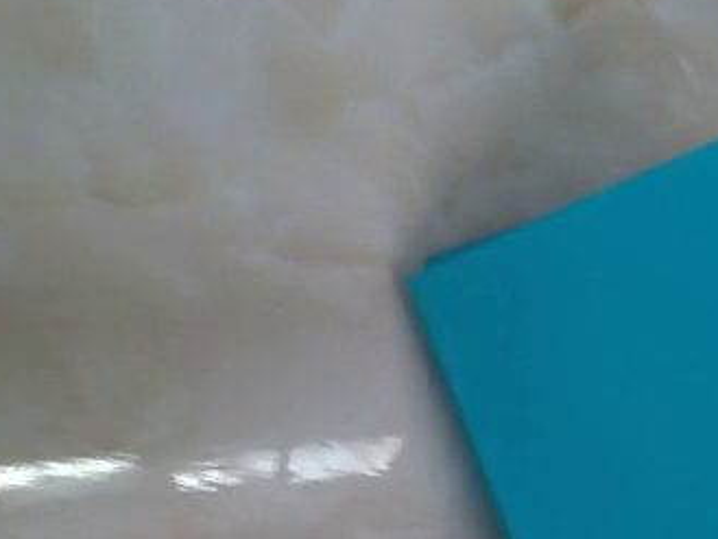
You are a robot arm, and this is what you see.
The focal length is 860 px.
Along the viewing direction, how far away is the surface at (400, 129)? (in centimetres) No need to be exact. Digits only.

19

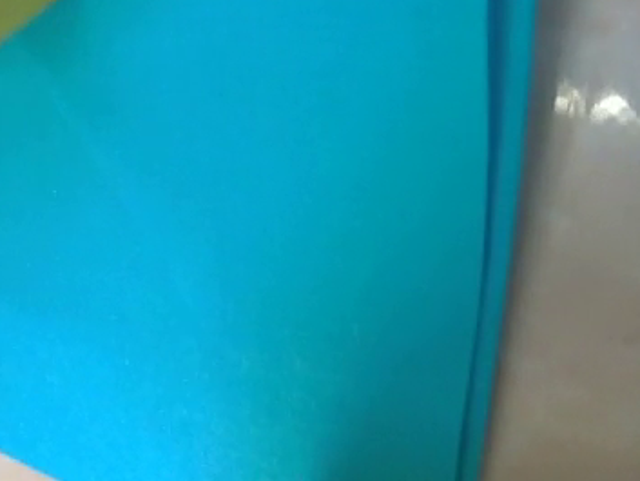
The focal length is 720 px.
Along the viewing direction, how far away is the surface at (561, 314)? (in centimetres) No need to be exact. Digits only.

7

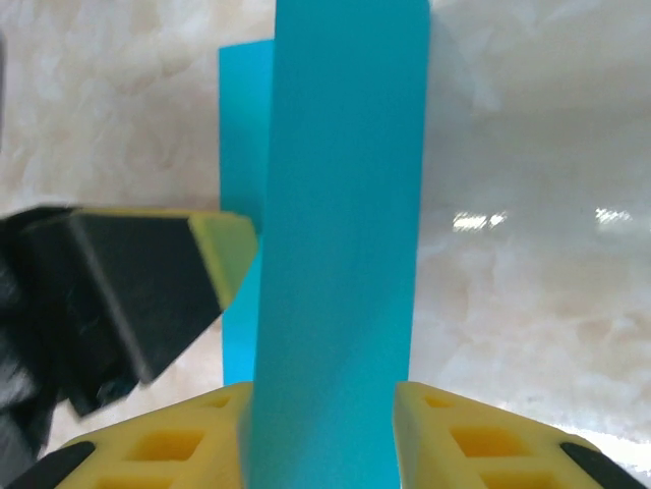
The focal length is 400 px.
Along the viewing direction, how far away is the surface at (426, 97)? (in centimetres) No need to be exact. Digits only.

14

